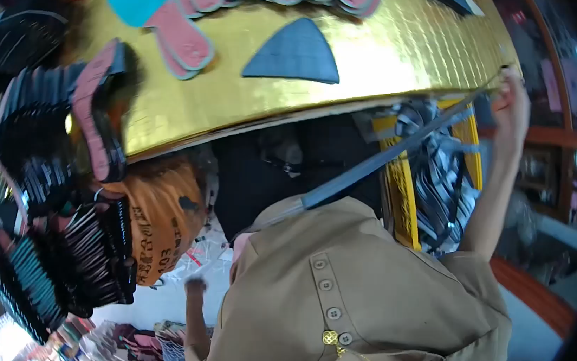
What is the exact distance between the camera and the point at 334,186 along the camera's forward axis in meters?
0.333

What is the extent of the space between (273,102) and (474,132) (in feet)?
1.984

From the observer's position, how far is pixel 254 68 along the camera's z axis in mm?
273

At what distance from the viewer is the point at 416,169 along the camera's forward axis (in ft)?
1.752

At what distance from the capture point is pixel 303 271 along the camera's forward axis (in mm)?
204

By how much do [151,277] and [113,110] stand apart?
53.3cm

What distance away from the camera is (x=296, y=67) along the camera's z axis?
10.63 inches

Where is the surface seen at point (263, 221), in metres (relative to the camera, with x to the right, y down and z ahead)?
(-0.047, 0.077, 0.405)

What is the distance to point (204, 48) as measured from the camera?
9.61 inches

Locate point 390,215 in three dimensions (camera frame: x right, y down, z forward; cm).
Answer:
(31.4, 10.8, 60.6)

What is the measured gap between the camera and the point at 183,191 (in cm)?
70.5

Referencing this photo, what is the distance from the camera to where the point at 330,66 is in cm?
27.8

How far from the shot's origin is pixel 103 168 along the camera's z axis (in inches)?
10.22

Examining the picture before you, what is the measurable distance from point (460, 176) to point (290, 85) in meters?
0.601

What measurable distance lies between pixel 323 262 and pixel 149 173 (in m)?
0.639

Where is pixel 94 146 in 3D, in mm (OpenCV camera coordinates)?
(-317, -54, 245)

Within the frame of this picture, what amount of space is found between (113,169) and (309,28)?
38.4 centimetres
